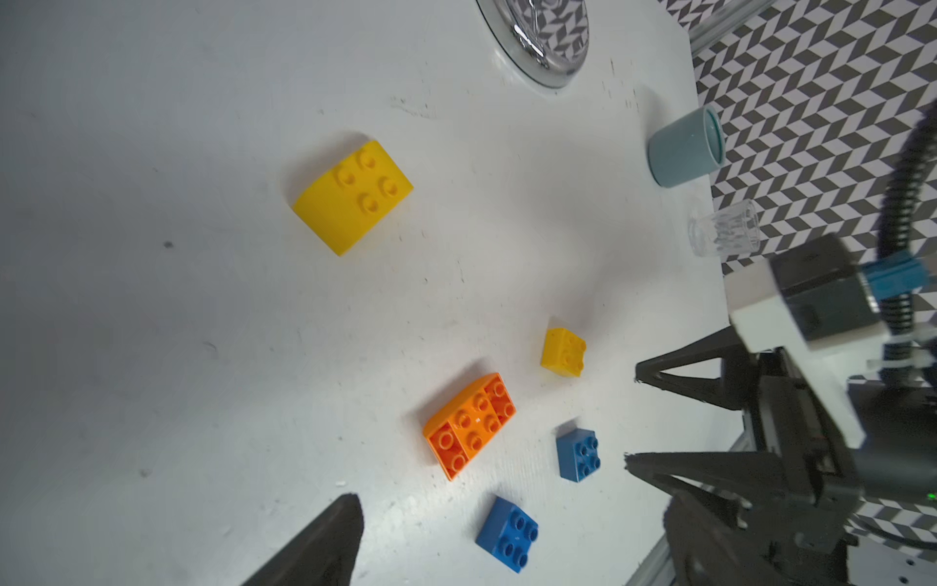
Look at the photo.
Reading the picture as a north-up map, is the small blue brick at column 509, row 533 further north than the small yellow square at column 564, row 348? No
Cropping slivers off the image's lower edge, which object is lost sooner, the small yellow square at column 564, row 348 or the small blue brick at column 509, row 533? The small blue brick
